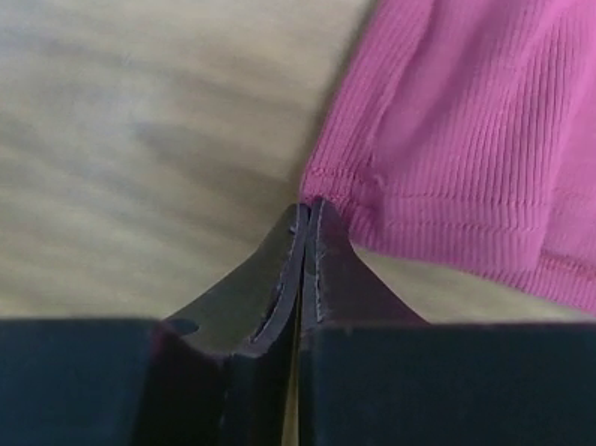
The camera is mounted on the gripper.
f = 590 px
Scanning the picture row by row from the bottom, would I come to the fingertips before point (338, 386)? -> No.
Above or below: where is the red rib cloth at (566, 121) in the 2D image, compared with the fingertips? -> Above.
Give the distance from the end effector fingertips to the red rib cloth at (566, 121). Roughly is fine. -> 7 centimeters.
